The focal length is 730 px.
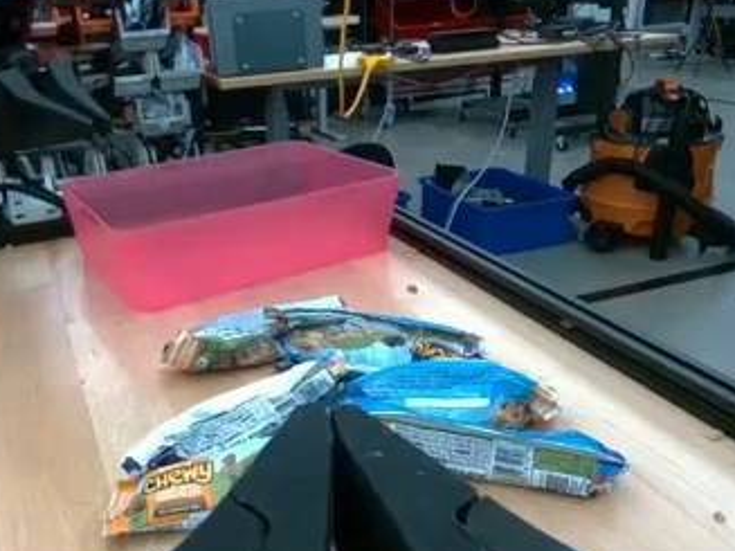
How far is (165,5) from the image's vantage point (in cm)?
231.0

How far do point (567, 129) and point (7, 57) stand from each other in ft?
12.259

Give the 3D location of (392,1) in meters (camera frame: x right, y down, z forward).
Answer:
(0.136, -1.787, 4.897)

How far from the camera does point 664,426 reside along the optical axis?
1.354 ft

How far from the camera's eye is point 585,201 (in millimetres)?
3100

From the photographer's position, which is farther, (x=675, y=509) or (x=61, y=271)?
(x=61, y=271)

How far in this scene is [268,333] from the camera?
1.523 ft

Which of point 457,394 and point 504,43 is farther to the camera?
point 504,43

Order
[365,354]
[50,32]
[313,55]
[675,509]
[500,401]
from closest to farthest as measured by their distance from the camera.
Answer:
[675,509], [500,401], [365,354], [50,32], [313,55]

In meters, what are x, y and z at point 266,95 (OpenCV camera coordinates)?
(-0.381, -0.659, 2.675)

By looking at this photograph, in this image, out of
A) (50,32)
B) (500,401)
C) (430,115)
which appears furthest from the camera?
(430,115)

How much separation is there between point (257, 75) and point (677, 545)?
234.1 centimetres

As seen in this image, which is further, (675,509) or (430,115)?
(430,115)

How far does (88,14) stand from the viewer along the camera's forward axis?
7.422 feet

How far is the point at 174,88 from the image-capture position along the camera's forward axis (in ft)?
7.978

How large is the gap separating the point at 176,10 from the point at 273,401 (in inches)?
88.43

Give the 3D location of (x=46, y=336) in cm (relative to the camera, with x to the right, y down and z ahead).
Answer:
(-24.3, 4.5, 51.7)

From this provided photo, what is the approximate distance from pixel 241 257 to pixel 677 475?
344 millimetres

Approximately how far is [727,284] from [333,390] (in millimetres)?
2669

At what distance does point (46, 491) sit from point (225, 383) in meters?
0.133

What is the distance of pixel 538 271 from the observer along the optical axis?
289.8 centimetres

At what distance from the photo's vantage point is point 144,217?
2.327 feet

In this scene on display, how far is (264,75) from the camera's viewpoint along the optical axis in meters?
2.483
